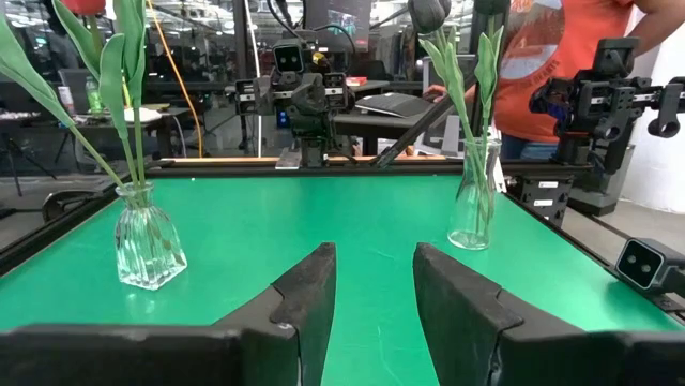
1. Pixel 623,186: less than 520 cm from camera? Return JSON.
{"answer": true}
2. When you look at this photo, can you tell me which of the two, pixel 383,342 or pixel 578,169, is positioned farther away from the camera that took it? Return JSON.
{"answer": "pixel 578,169"}
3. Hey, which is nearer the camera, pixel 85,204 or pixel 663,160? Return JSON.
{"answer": "pixel 85,204"}
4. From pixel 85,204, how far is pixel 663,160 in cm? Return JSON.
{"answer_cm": 382.5}
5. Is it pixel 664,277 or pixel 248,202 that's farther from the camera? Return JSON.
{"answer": "pixel 248,202"}
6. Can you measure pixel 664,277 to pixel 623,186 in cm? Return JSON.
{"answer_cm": 356.1}
